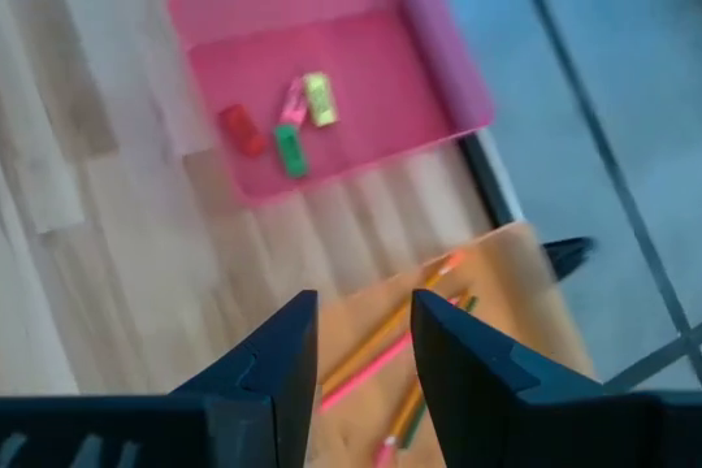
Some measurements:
Operator: Taking error as where the robot ended minus where it should be, in image x increasing rightward: if it should be at the pencils seen at (x=442, y=272) but ended at the erasers seen at (x=290, y=124), is the error positive or negative?
Robot: negative
Operator: Which way, right or left in the camera's view, would the erasers seen at (x=290, y=124) move if kicked on the side turned away from the pencils seen at (x=442, y=272)?
Robot: right
